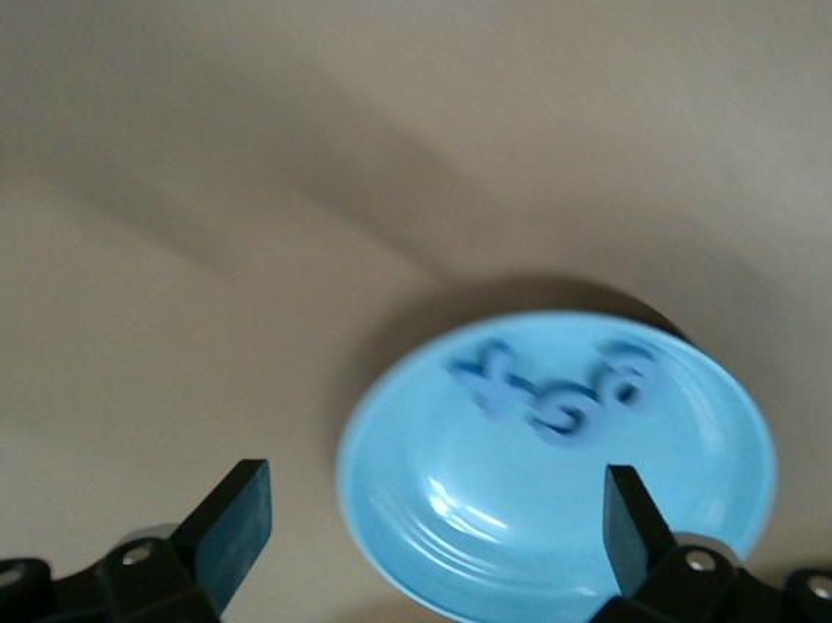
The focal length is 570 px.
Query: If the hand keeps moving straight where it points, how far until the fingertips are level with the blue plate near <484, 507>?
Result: About 12.5 cm
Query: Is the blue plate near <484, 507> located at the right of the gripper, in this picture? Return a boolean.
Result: True
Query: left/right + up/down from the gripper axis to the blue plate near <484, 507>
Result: Right: 1.6 cm, down: 6.9 cm
